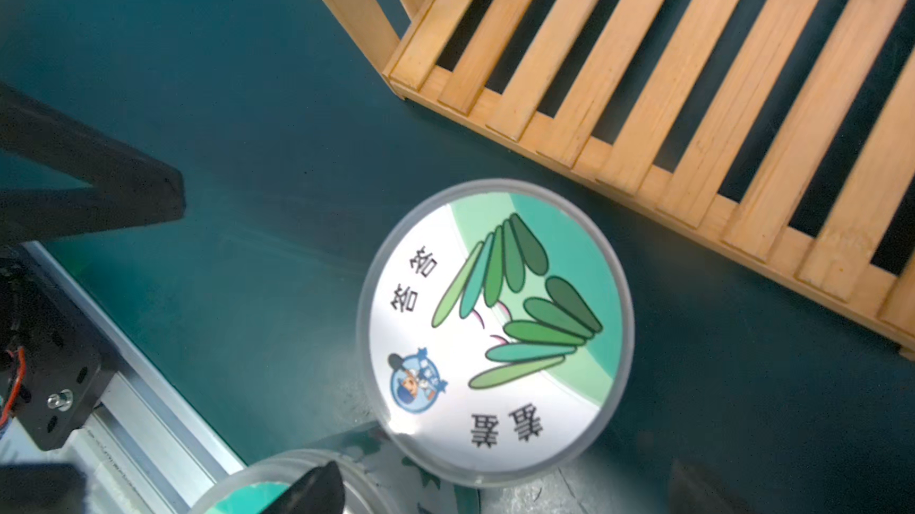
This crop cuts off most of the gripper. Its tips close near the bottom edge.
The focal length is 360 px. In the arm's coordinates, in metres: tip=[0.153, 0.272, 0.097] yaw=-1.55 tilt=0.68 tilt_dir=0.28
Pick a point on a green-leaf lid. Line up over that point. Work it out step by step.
Green-leaf lid: pixel (496, 330)
Spot straight below the gripper: (507, 484)
Error right in the image ~ -0.003 m
Error up in the image ~ 0.040 m
Image right, in the arm's axes = (cos(yaw), sin(yaw)) = (cos(-1.55), sin(-1.55)) = (0.021, -1.000)
Image up, in the arm's axes = (-sin(yaw), cos(yaw)) = (1.000, 0.021)
Move = error right * image right + error up * image up = -0.003 * (0.021, -1.000) + 0.040 * (1.000, 0.021) = (0.040, 0.004) m
Goal = tip + move = (0.153, 0.272) + (0.040, 0.004) = (0.193, 0.276) m
Distance to move = sqrt(0.040**2 + 0.004**2) = 0.040 m
Lined up before moving (within 0.02 m)? 0.040 >= 0.02, so no
